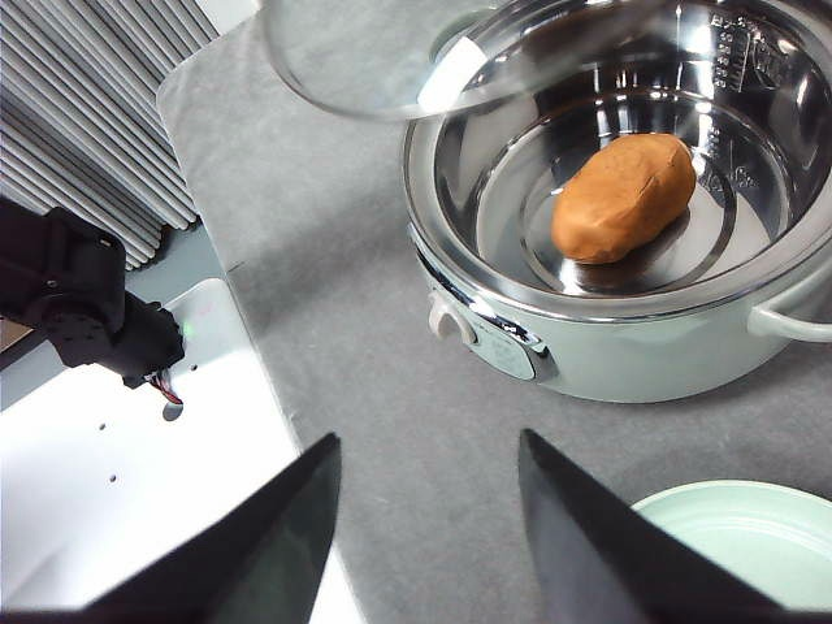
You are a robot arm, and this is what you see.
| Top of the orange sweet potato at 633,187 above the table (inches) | 4.0 |
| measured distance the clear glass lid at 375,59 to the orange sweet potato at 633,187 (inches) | 14.7 |
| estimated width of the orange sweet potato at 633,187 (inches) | 2.3 |
